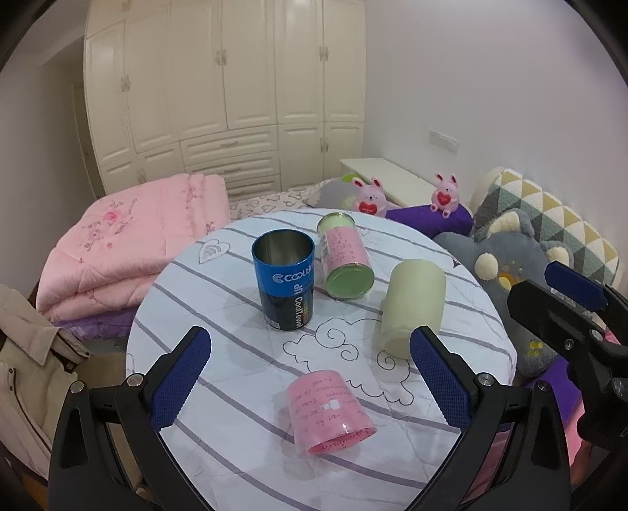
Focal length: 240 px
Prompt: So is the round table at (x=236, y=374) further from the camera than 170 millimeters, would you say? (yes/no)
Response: Yes.

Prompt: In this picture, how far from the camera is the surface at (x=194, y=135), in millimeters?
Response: The surface at (x=194, y=135) appears at a camera distance of 1537 millimeters.

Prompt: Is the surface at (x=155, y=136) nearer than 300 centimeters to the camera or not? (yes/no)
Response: Yes.

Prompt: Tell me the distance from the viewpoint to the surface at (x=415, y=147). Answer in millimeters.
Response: From the viewpoint of this photo, the surface at (x=415, y=147) is 1375 millimeters away.

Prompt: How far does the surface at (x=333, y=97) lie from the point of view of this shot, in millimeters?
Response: In camera coordinates, the surface at (x=333, y=97) has a depth of 1659 millimeters.

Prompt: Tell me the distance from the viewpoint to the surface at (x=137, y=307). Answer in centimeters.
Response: In this image, the depth of the surface at (x=137, y=307) is roughly 71.7 centimeters.

